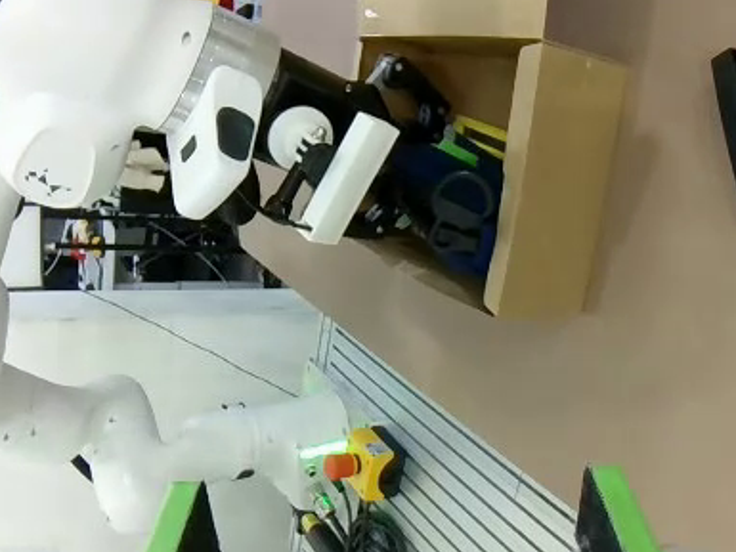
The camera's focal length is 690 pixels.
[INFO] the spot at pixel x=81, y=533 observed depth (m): 1.88
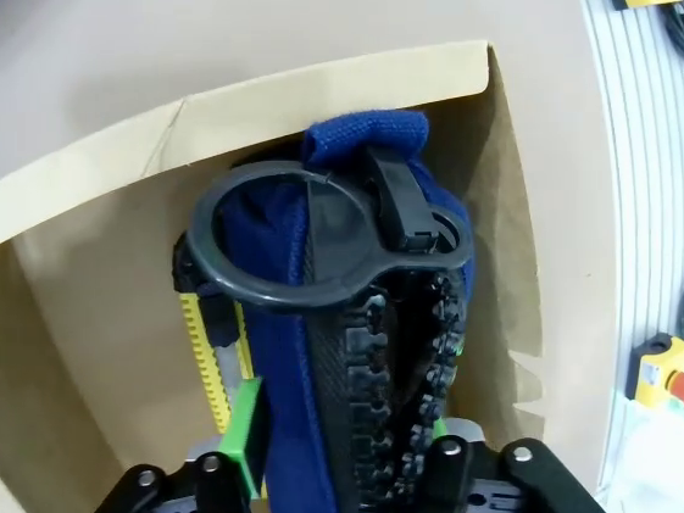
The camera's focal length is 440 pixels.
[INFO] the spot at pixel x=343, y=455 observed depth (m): 0.10
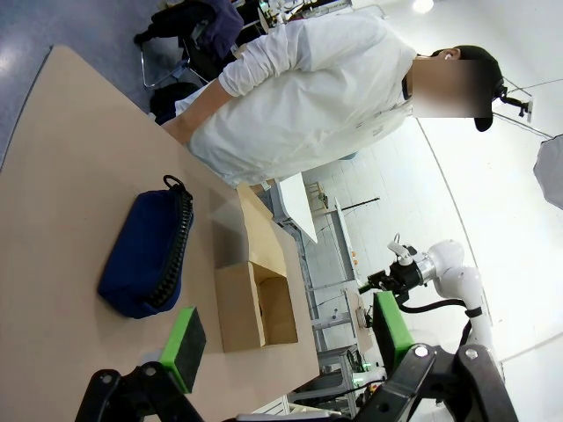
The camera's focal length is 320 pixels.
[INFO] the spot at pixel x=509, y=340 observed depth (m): 3.20
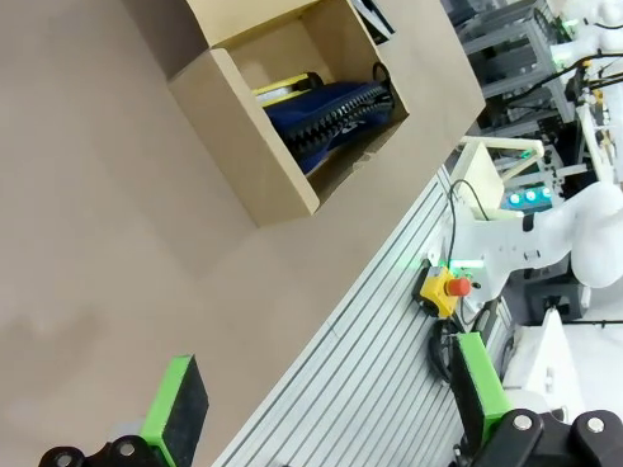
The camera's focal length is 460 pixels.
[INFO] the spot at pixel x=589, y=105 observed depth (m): 2.30
